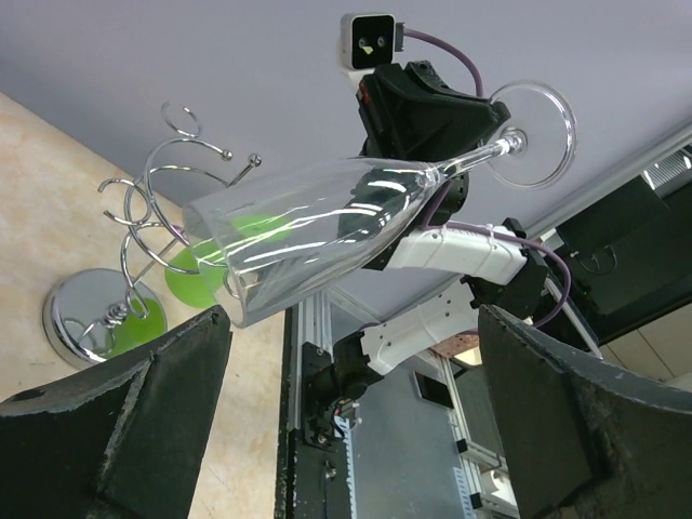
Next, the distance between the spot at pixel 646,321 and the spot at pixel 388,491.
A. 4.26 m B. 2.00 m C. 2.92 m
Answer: A
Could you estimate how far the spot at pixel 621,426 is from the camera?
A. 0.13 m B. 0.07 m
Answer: B
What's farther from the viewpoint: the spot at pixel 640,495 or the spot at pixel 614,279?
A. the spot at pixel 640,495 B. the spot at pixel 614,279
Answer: B
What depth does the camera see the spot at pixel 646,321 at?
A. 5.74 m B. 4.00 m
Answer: B
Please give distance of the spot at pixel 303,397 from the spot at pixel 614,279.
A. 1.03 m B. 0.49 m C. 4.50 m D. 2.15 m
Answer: C
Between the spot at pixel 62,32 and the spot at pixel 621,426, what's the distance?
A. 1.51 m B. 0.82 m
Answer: B
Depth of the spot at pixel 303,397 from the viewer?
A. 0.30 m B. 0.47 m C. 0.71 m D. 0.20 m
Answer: C
